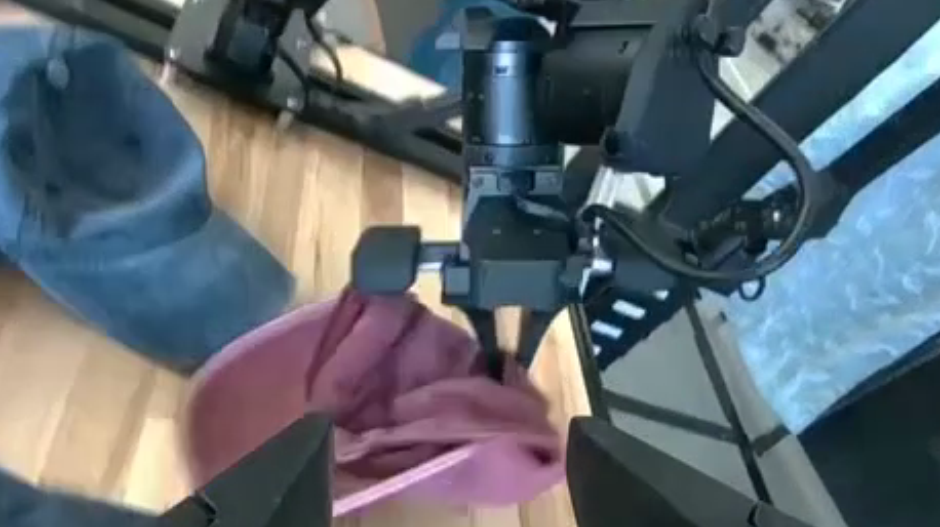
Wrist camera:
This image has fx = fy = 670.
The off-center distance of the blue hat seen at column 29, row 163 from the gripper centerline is 222 millimeters to the left.
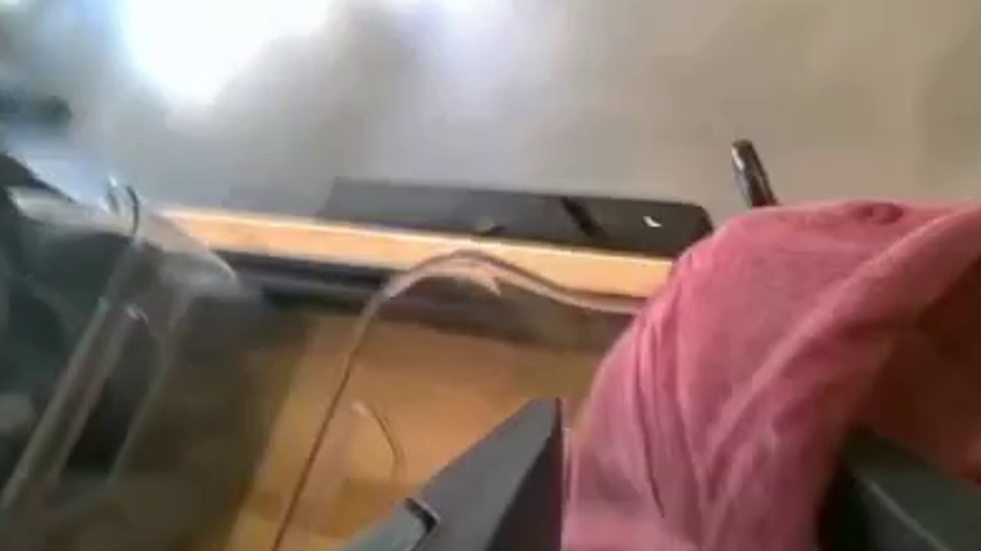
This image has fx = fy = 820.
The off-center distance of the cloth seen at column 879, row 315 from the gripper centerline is 20 millimeters to the right.
